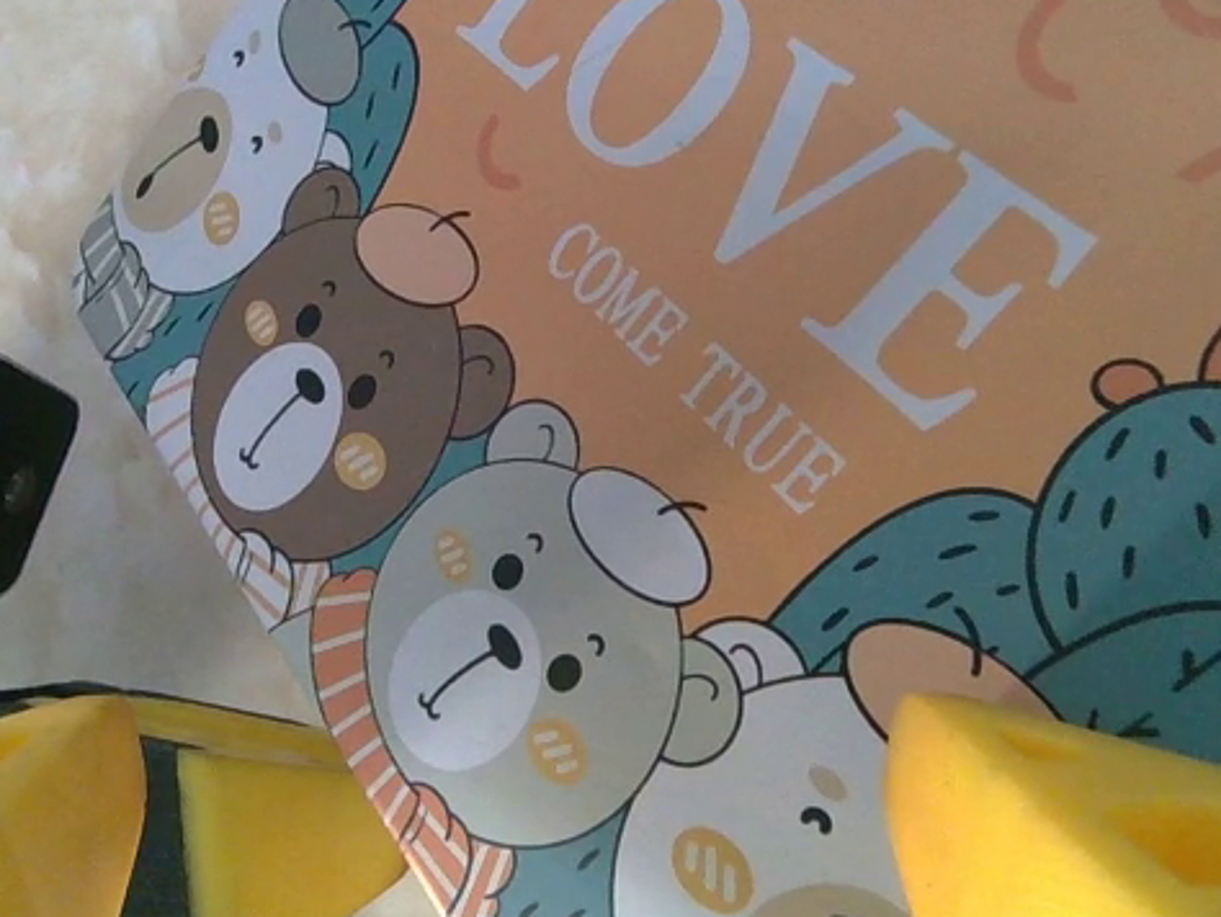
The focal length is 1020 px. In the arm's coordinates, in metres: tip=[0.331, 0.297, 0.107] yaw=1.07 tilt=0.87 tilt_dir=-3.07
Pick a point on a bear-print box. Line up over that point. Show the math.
Bear-print box: pixel (704, 289)
Going straight down, the gripper lands at: (624, 725)
Gap right in the image ≈ 0.013 m
Gap up in the image ≈ 0.048 m
Image right, in the arm's axes = (cos(yaw), sin(yaw)) = (cos(1.07), sin(1.07)) = (0.480, 0.877)
Image up, in the arm's axes = (-sin(yaw), cos(yaw)) = (-0.877, 0.480)
Move = gap right × image right + gap up × image up = 0.013 × (0.480, 0.877) + 0.048 × (-0.877, 0.480) = (-0.036, 0.034) m
Goal = tip + move = (0.331, 0.297) + (-0.036, 0.034) = (0.295, 0.331) m
Length of the move = √((-0.036)² + 0.034²) = 0.050 m
Already lined up (within 0.02 m)? 0.050 ≥ 0.02, so no
